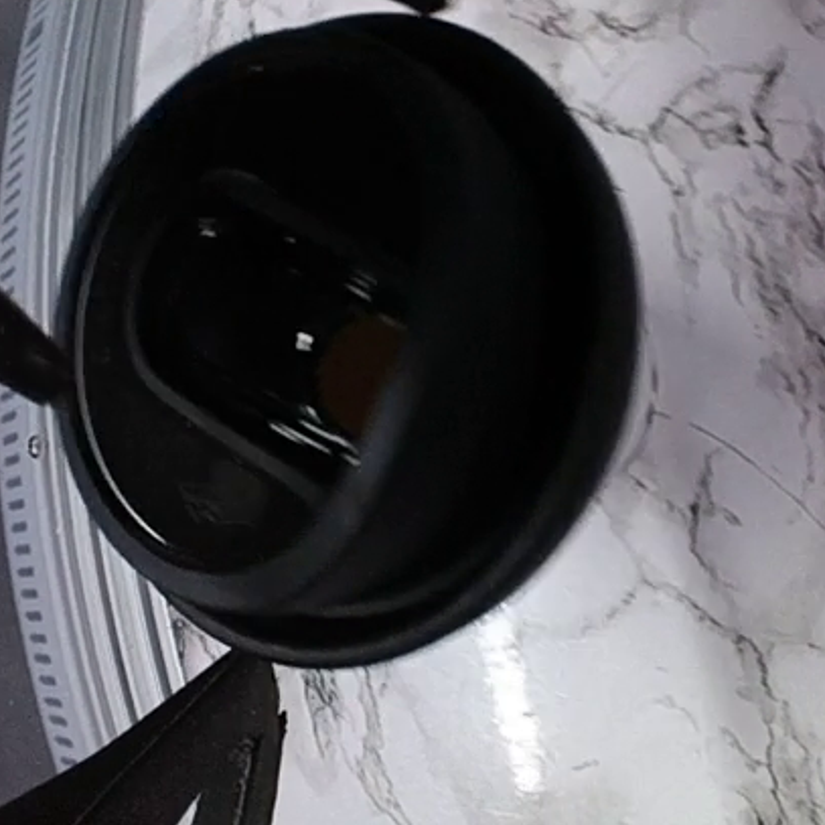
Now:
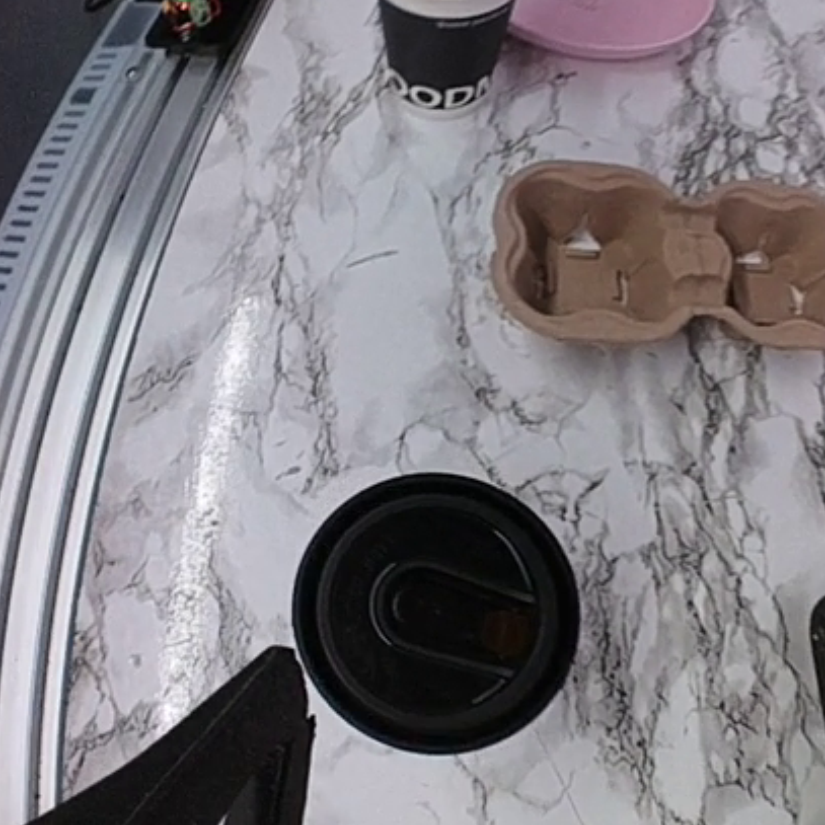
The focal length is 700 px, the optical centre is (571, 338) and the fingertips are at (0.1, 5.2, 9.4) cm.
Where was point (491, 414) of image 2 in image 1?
[574, 44]
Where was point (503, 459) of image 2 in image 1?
[615, 95]
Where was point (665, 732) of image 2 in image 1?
out of view
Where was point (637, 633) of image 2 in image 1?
out of view
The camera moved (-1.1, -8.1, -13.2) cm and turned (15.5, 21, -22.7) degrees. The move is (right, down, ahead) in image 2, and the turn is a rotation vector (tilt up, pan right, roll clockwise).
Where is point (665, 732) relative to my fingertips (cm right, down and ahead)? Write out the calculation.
Match in image 1: out of view, so can't triangulate
Estimated depth ~ 29.4 cm
Right of the camera ~ 4.5 cm
Down from the camera ~ 18.7 cm
Offset = (right, down, depth) - fingertips = (4.5, 18.7, 29.4) - (0.1, 5.2, 9.4) = (4.4, 13.5, 20.0) cm
Would the fingertips close on that exact spot? no
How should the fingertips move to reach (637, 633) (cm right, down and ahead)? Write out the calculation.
Match in image 1: out of view, so can't triangulate
Estimated depth ~ 31.2 cm
Right of the camera ~ 3.1 cm
Down from the camera ~ 14.0 cm
Offset = (right, down, depth) - fingertips = (3.1, 14.0, 31.2) - (0.1, 5.2, 9.4) = (3.0, 8.8, 21.8) cm
Would the fingertips close on that exact spot? no
